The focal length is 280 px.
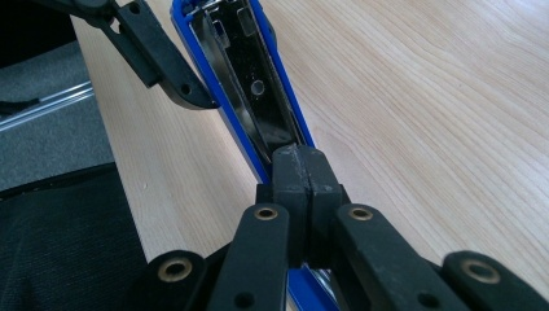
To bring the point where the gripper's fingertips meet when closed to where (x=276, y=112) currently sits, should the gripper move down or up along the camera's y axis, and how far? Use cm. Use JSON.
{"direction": "up", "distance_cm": 2.3}

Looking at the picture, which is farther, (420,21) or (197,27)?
(420,21)

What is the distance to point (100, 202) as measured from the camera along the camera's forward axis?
22.1cm

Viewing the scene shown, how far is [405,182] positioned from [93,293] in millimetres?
218

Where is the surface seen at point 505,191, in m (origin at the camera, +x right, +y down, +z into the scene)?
(0.137, 0.021, 0.165)

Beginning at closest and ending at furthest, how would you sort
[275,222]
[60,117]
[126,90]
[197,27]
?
[275,222], [197,27], [126,90], [60,117]

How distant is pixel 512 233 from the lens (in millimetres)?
153

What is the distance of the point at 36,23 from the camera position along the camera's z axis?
1.043 metres

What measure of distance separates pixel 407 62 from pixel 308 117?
9.5cm

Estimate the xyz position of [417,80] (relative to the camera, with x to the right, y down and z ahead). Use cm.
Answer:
(10.8, -5.6, 21.0)

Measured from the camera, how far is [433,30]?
237mm

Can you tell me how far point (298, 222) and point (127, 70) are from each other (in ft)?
0.740

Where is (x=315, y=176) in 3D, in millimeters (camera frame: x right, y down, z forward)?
(10, 5, 71)

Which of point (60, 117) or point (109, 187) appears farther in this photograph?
point (60, 117)

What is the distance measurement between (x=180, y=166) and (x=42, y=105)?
1157mm

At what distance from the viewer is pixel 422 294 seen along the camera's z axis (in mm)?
41

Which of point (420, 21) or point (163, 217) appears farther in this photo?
point (420, 21)

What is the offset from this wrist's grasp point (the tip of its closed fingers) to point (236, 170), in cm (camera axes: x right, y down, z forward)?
(-3.3, 0.3, 6.8)

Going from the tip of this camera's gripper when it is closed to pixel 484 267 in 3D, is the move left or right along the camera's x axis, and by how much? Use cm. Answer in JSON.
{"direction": "right", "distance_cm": 2.6}

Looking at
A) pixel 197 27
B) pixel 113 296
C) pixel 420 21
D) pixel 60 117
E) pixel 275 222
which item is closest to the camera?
pixel 275 222

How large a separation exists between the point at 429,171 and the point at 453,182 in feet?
0.048

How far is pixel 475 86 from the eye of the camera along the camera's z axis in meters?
0.205

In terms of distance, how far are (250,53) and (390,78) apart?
15.1 cm

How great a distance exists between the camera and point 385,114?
0.196 m

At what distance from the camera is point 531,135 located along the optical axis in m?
0.183

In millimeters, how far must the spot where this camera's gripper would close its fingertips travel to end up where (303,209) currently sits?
48

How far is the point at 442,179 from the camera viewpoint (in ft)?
0.560
